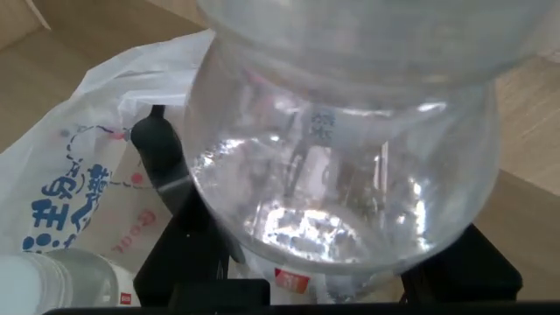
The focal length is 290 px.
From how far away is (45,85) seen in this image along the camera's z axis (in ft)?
1.11

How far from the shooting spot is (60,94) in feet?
1.10

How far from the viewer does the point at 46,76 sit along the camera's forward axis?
0.35m

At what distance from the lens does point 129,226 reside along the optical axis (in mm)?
315

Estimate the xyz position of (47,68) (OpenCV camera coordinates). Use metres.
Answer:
(-0.287, -0.109, 0.352)

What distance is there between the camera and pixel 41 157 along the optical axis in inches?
8.67

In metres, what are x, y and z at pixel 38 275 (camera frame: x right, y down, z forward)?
(-0.116, 0.057, 0.136)

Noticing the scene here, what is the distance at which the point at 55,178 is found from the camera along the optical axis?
0.774ft

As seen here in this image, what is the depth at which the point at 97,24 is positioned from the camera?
398mm

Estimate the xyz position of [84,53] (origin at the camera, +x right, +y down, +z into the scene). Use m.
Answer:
(-0.254, -0.134, 0.369)

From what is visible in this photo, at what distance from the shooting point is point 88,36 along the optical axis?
385 millimetres

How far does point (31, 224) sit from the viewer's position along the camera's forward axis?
222 millimetres
